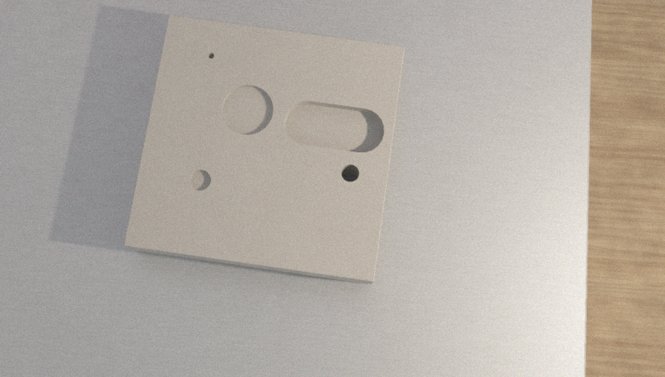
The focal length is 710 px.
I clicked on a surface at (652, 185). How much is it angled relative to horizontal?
0°
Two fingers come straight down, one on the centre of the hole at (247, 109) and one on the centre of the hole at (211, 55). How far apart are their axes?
5.4 cm
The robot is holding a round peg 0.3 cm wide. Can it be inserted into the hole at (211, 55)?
yep
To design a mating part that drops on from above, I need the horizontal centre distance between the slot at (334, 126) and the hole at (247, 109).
7.0 cm
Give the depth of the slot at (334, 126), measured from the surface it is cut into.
1.0 cm
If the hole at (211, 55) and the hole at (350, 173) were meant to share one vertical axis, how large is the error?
14.7 cm
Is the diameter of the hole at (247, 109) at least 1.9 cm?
yep
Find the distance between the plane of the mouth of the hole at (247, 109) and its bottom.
0.4 cm
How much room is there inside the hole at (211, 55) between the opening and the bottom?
0.5 cm
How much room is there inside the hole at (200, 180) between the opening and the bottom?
0.4 cm
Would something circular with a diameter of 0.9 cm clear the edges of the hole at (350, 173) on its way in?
yep
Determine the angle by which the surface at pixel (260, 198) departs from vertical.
90°
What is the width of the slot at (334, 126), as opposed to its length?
3.6 cm
